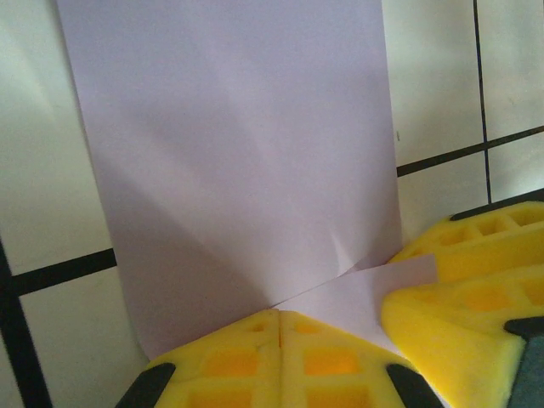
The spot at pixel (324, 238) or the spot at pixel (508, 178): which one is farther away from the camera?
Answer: spot at pixel (508, 178)
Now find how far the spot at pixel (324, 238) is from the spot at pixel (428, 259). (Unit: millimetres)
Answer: 38
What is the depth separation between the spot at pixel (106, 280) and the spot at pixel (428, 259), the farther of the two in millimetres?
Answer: 43
